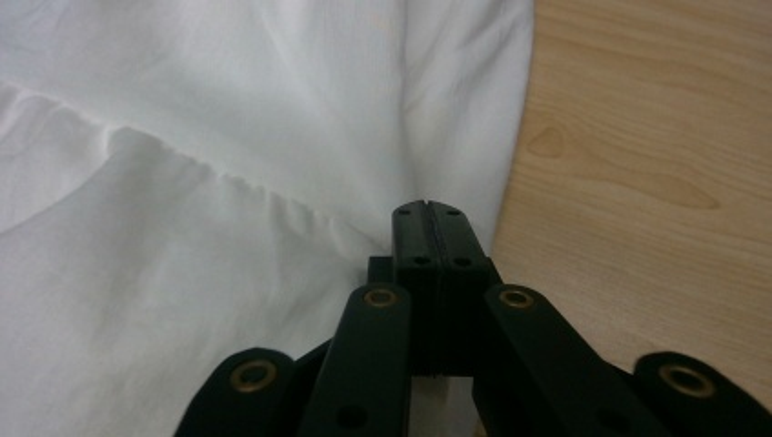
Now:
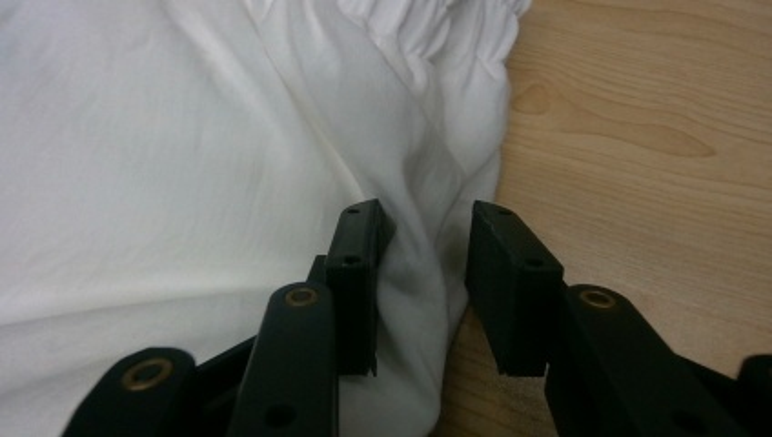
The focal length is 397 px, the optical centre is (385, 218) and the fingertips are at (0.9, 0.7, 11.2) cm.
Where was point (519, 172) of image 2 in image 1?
[535, 216]
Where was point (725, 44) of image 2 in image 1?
[727, 99]
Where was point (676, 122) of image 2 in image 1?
[683, 173]
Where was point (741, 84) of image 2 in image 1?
[743, 139]
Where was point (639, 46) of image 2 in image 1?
[648, 95]
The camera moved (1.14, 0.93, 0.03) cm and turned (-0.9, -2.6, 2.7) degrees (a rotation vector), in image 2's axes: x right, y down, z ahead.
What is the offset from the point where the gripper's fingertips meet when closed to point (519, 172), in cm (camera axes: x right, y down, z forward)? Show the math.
Same point in image 1: (535, 216)
Lens distortion: small
Corrected for the turn = (535, 216) rotated by (0.9, 2.6, -2.7) degrees = (556, 202)
Disparity in x = 556 - 519 = 37 px
Pixels from centre = 556 - 385 = 171 px
Depth = (focal length · move right - pixels from centre · move ahead) / disparity = (397 · 1.14 - 171 · 0.03) / 37 = (452.58 - 5.13) / 37 = 447.45 / 37 = 12.1 cm
Right of the camera = (x - centre x) · depth / focal length = (519 - 385) · 12.1 / 397 = 4.1 cm
Down from the camera = (y - centre y) · depth / focal length = (172 - 218) · 12.1 / 397 = -1.4 cm
From the fingertips = (right, down, depth) - fingertips = (4.1, -1.4, 12.1) - (0.9, 0.7, 11.2) = (3.2, -2.1, 0.9) cm
Is that point where the fingertips would close? maybe
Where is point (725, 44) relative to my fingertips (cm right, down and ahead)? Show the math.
Same point in image 1: (727, 99)
Lens distortion: small
Corrected for the turn = (727, 99) rotated by (0.9, 2.6, -2.7) degrees = (755, 70)
Disparity in x = 755 - 725 = 30 px
Pixels from centre = 755 - 385 = 370 px
Depth = (focal length · move right - pixels from centre · move ahead) / disparity = (397 · 1.14 - 370 · 0.03) / 30 = (452.58 - 11.1) / 30 = 441.48 / 30 = 14.7 cm
Right of the camera = (x - centre x) · depth / focal length = (725 - 385) · 14.7 / 397 = 12.6 cm
Down from the camera = (y - centre y) · depth / focal length = (44 - 218) · 14.7 / 397 = -6.4 cm
From the fingertips = (right, down, depth) - fingertips = (12.6, -6.4, 14.7) - (0.9, 0.7, 11.2) = (11.7, -7.1, 3.5) cm
Is that point where the fingertips would close? no
